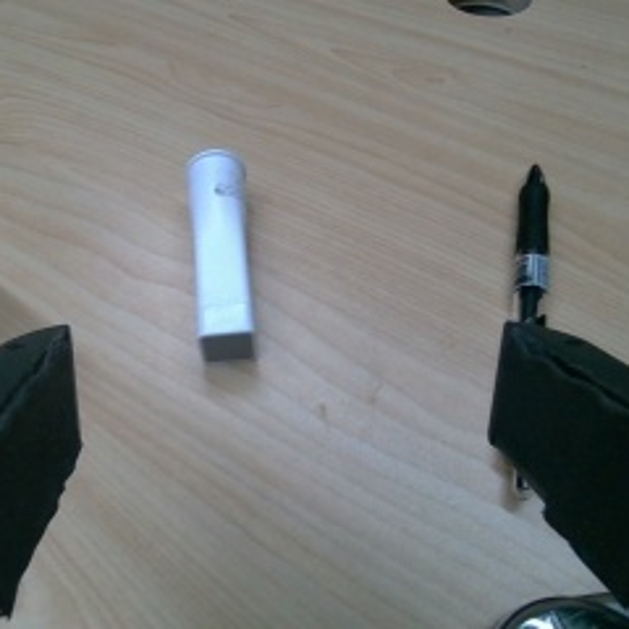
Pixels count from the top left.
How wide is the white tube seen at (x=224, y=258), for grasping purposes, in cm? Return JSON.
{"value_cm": 1.9}

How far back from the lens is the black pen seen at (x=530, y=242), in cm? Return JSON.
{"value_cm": 21.5}

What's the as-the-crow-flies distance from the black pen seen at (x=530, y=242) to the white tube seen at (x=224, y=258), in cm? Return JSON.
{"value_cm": 11.7}

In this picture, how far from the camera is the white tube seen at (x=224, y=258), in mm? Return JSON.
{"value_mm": 203}

